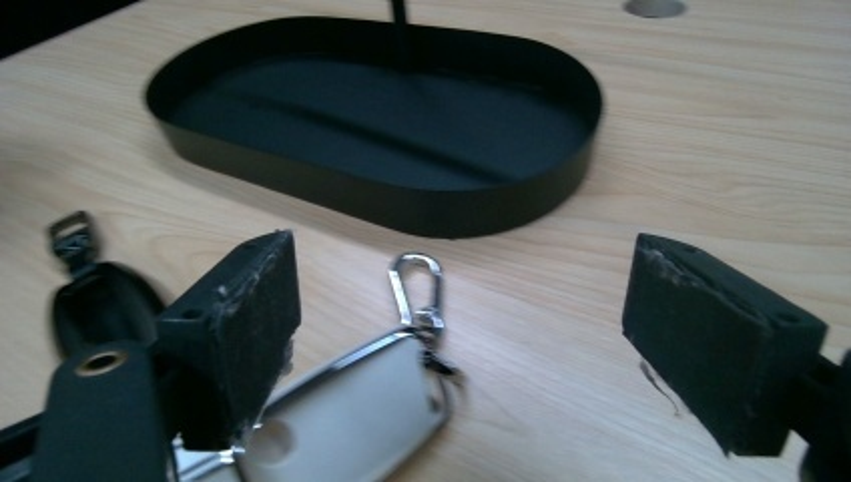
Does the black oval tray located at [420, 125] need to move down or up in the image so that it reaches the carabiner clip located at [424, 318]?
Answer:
Down
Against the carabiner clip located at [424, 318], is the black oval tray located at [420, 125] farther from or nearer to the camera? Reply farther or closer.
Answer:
Farther
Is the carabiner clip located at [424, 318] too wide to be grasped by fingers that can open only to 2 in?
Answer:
Nope
